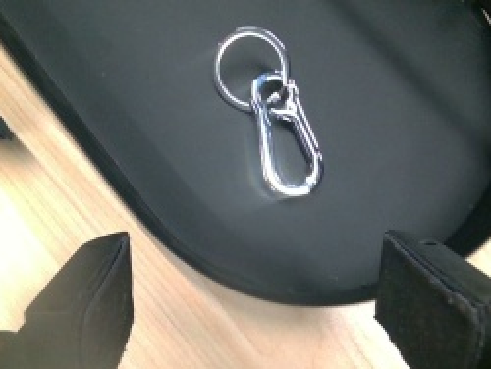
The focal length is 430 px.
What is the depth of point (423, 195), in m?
0.163
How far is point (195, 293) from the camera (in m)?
0.170
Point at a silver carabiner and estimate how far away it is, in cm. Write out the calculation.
Position in the image: (279, 106)
Edges: (276, 71), (297, 195)
Size in pixels = √((297 - 276)² + (195 - 71)²) = 126 px
Physical size ≈ 5.0 cm
Distance from the camera = focal length · physical size / size in pixels = 430 · 5.0 / 126 = 17.1 cm
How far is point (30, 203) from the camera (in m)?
0.178
